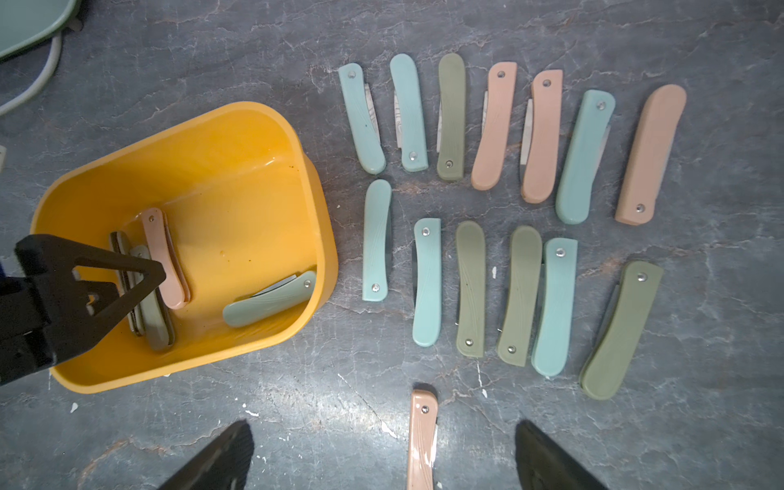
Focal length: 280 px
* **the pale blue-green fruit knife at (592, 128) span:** 10.1 cm
